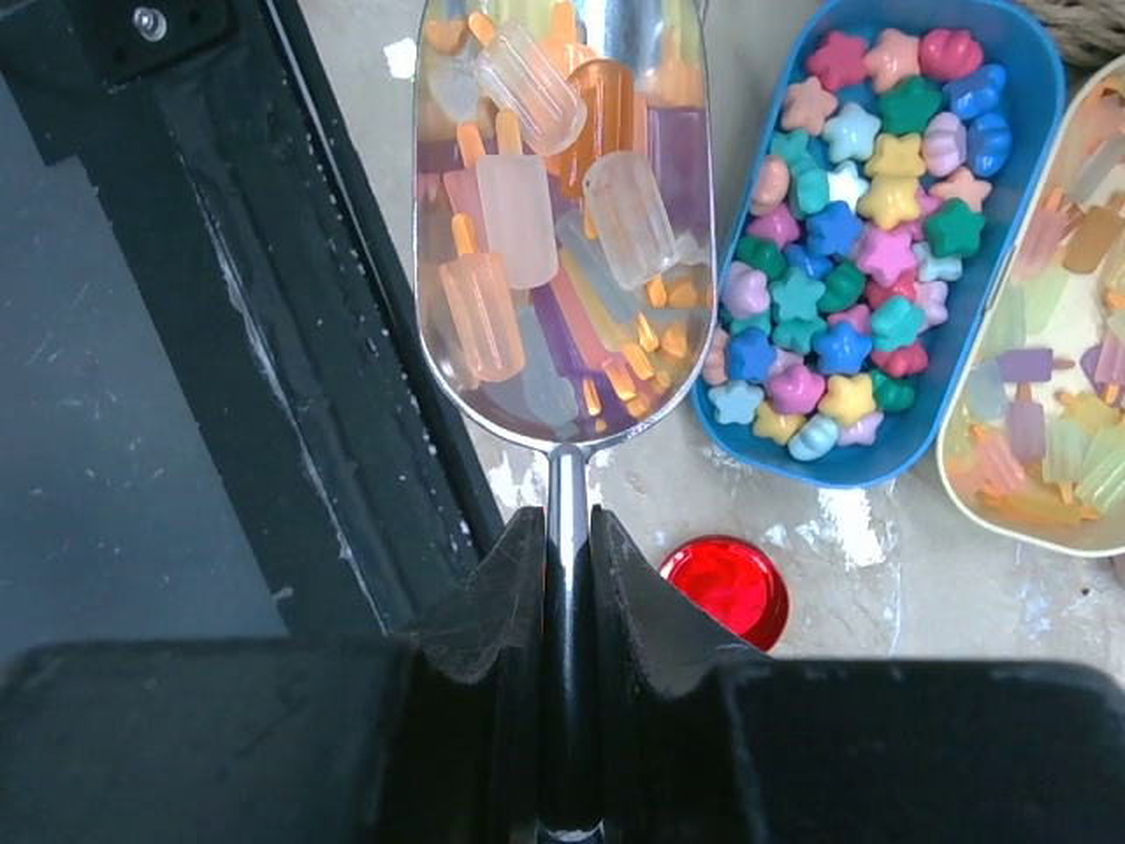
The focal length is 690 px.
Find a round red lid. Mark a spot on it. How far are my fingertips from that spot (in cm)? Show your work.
Where the fingertips would meet: at (569, 516), depth ≈ 14.9 cm
Round red lid: at (728, 579), depth ≈ 33.5 cm
Forward = object depth - fingertip depth = 33.5 - 14.9 = 18.6 cm
Right of the fingertips ≈ 7.5 cm
Down from the fingertips ≈ 5.3 cm
Distance = √(forward² + right² + down²) = √(18.6² + 7.5² + 5.3²) = 20.7 cm
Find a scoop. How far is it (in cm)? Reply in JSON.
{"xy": [610, 334], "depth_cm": 13.1}
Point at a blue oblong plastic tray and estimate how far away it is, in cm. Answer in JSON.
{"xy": [1013, 39], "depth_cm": 25.6}
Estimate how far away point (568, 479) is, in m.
0.128
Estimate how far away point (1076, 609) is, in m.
0.323
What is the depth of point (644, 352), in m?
0.131
